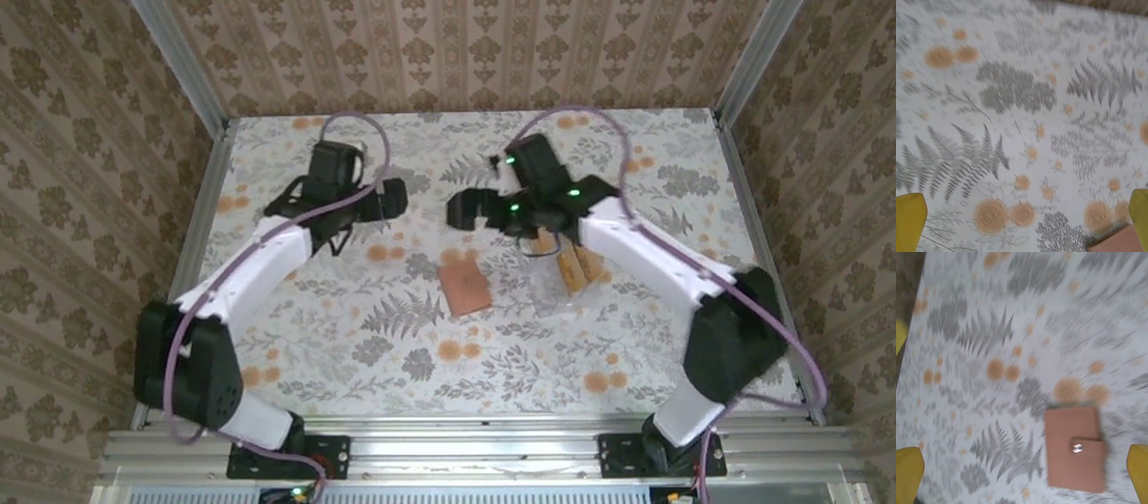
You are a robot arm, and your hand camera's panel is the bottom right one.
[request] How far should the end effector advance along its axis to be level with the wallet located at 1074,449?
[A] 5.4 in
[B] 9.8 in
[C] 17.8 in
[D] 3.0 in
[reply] [A] 5.4 in
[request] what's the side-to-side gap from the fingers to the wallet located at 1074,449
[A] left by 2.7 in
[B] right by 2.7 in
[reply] [B] right by 2.7 in
